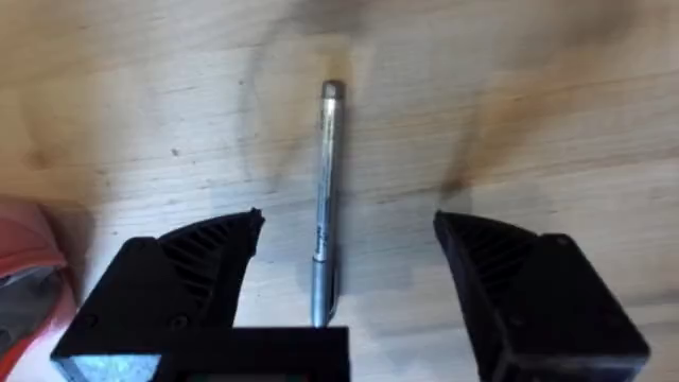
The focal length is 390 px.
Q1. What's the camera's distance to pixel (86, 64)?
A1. 20.6 cm or so.

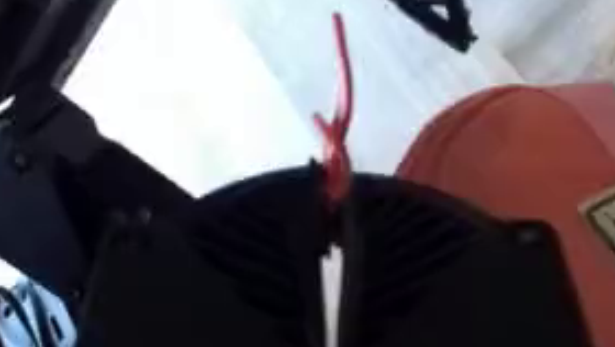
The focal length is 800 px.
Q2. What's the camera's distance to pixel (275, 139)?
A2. 37.9 cm or so.

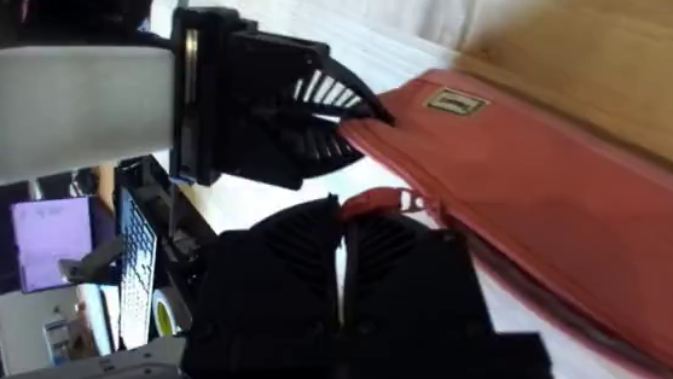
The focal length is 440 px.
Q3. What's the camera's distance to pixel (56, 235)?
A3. 168.6 cm or so.

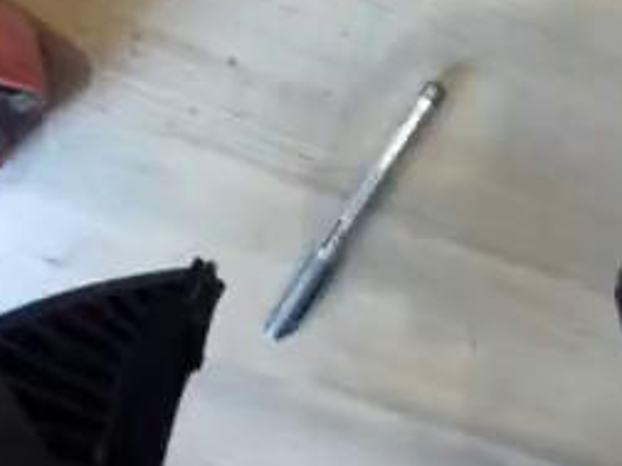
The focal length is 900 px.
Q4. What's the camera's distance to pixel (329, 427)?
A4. 45.7 cm or so.

